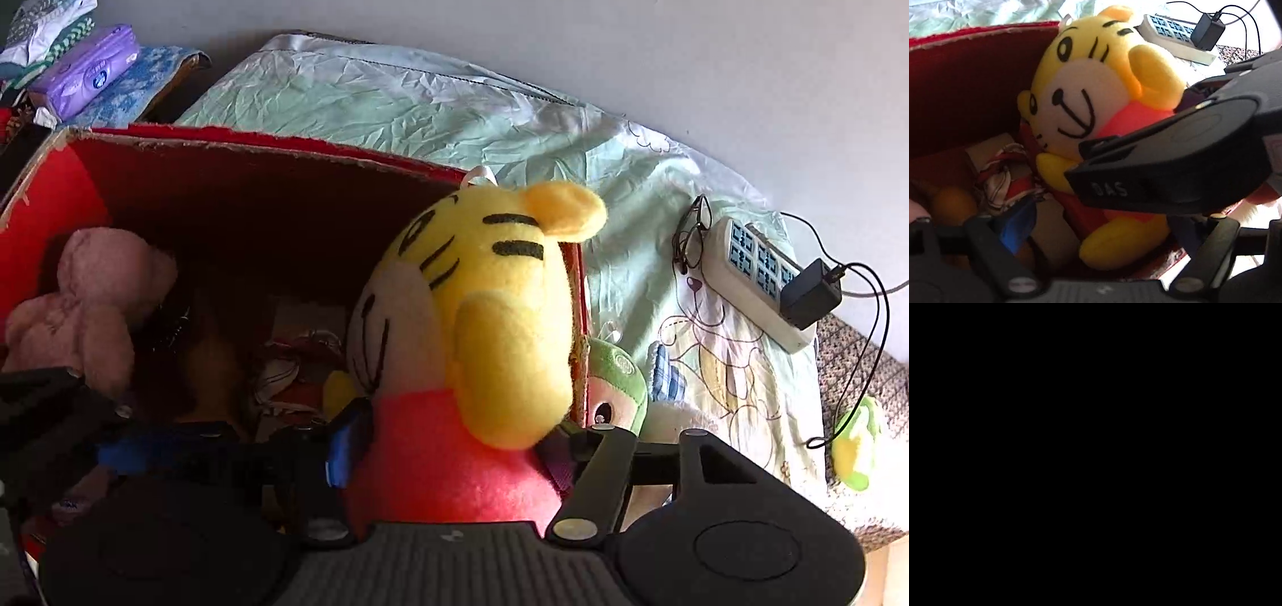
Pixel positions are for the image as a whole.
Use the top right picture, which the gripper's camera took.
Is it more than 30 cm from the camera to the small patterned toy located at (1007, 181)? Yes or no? no
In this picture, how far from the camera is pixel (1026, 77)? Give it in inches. 9.3
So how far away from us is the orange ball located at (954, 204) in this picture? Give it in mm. 191
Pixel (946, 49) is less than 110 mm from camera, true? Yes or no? no
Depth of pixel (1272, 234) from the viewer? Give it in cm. 8.0
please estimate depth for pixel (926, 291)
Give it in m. 0.053
